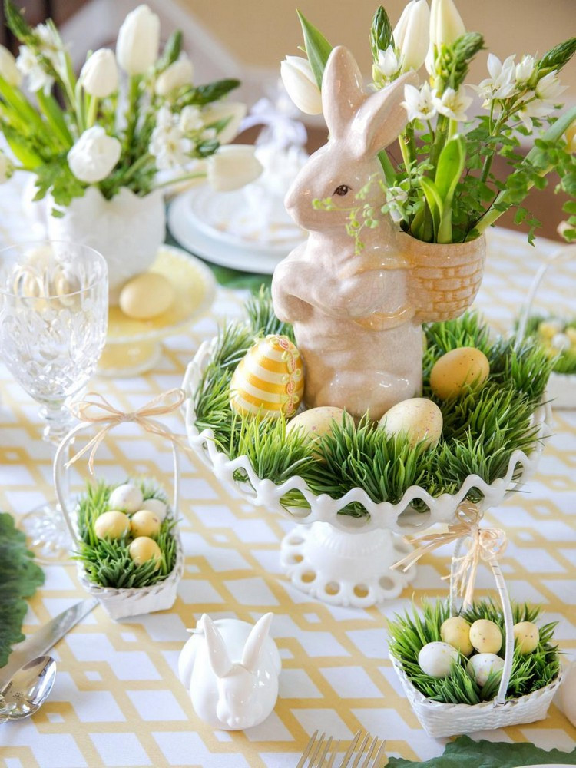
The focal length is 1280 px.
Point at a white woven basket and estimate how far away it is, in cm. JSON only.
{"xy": [132, 594], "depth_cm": 101.4}
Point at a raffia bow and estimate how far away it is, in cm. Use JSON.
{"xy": [120, 417], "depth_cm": 100.4}
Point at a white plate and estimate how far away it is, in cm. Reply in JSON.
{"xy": [217, 243], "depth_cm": 150.0}
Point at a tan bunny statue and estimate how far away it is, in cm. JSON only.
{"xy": [327, 267], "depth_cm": 96.3}
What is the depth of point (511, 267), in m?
1.501
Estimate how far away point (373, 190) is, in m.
0.935
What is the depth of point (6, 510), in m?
1.153
